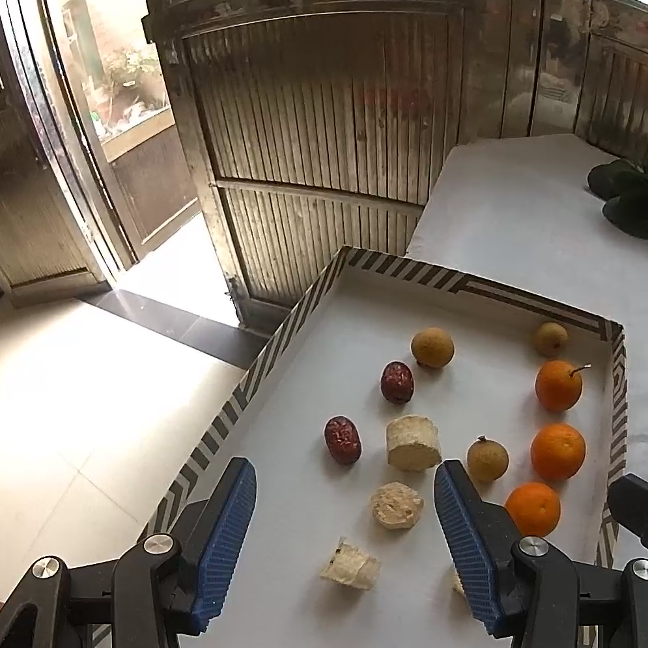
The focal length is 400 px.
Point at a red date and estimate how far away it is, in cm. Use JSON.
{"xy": [339, 434], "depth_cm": 22.7}
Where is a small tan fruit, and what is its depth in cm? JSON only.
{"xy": [487, 458], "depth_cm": 20.8}
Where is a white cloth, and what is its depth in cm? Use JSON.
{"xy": [502, 190], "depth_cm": 41.8}
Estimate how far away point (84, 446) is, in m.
1.150
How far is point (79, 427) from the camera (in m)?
1.195
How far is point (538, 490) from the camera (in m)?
0.187
